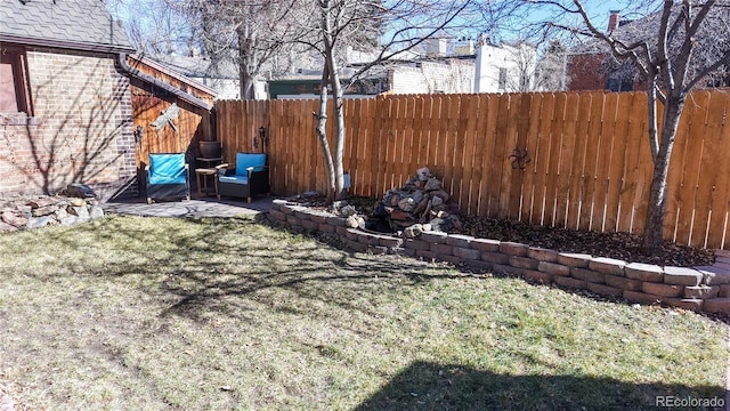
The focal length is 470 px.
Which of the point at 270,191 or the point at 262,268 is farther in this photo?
the point at 270,191

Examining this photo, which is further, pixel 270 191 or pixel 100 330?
pixel 270 191

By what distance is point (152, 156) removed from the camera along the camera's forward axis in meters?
8.12

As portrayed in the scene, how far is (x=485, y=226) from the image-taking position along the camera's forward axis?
18.4ft

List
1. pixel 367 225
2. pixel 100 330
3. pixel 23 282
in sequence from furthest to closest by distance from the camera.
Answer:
pixel 367 225, pixel 23 282, pixel 100 330

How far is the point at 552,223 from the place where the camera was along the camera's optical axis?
18.0 feet

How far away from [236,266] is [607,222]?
13.2ft

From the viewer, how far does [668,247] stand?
466 cm

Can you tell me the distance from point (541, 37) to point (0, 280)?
20.3 feet

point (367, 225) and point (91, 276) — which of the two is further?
point (367, 225)

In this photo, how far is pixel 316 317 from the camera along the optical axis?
377 centimetres

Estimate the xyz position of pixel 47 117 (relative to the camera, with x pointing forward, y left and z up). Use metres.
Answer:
(7.42, 4.98, 1.39)

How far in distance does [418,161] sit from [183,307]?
3.82 meters

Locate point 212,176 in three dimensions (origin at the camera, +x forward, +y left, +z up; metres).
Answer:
(9.69, 3.12, 0.60)

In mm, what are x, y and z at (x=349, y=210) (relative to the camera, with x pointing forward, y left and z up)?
(6117, 199, -66)

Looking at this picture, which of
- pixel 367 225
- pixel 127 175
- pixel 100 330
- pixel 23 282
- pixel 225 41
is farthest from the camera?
pixel 225 41

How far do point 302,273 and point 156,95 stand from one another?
590 cm

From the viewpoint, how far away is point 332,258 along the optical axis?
17.1ft

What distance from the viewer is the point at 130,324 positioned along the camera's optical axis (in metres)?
3.69

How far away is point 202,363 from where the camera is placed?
3.12m

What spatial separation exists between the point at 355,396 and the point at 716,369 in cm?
227

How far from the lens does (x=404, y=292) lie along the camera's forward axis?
4.25 metres

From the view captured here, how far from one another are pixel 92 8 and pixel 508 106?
23.9 ft
